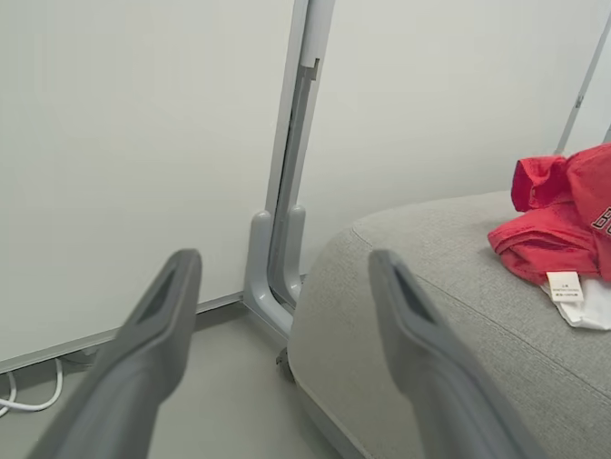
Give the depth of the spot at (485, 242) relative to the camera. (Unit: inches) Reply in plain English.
The depth of the spot at (485, 242) is 19 in.
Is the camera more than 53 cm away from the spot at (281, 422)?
Yes.
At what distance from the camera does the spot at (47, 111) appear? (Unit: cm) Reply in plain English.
The spot at (47, 111) is at a depth of 49 cm.
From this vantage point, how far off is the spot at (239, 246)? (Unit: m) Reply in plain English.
The camera sees the spot at (239, 246) at a depth of 0.78 m.
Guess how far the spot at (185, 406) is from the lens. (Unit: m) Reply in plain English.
In camera coordinates, the spot at (185, 406) has a depth of 0.66 m.
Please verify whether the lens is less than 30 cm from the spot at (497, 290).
No.
